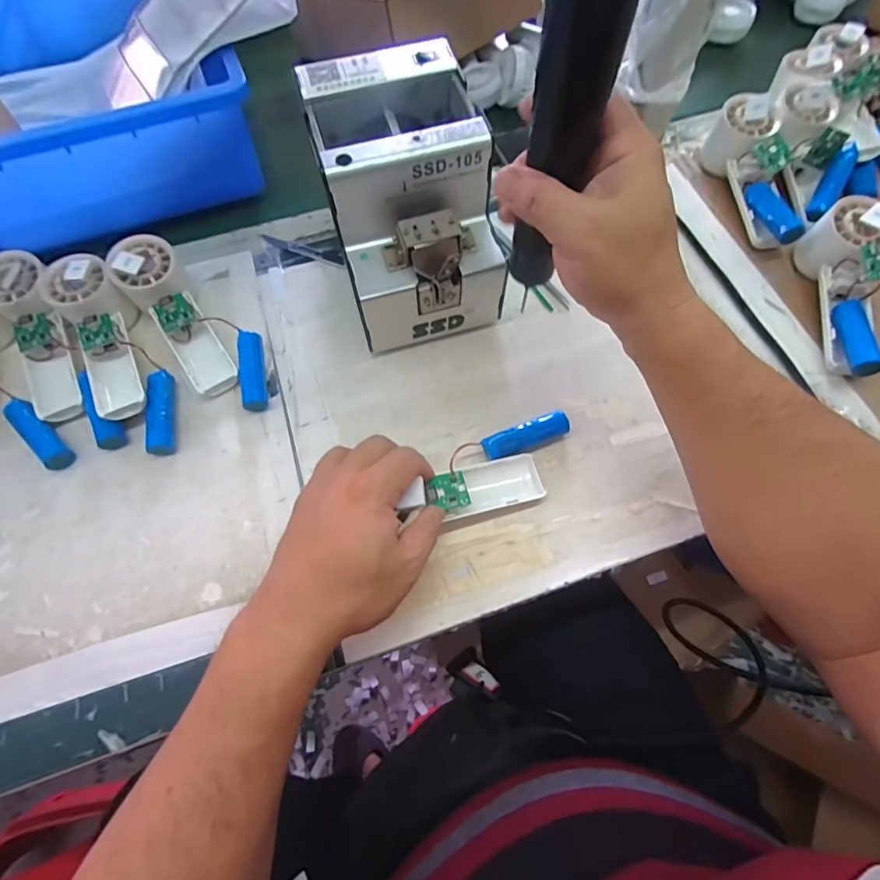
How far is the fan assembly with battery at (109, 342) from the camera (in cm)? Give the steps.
Edges: (69, 255), (163, 455)
Actual span ≈ 19.4 cm
Span in the image = √((163 - 69)² + (455 - 255)²) = 221 px
Focal length ≈ 460 px
Depth = focal length · actual span / span in the image = 460 · 19.4 / 221 = 40.4 cm
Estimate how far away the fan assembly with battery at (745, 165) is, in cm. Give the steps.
Edges: (729, 98), (777, 249)
Actual span ≈ 15.9 cm
Span in the image = √((777 - 729)² + (249 - 98)²) = 158 px
Depth = focal length · actual span / span in the image = 460 · 15.9 / 158 = 46.3 cm
